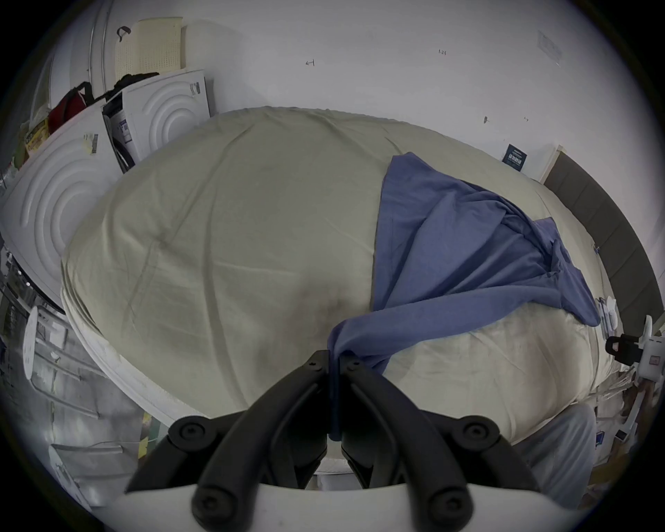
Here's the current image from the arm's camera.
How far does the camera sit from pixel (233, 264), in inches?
7.6 in.
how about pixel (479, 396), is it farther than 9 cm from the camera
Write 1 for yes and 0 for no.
1
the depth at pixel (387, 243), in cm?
22.5 cm.
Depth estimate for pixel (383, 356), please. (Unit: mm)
137 mm.
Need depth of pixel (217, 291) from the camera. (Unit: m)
0.173 m.
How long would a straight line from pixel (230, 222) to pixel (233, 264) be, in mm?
74 mm.
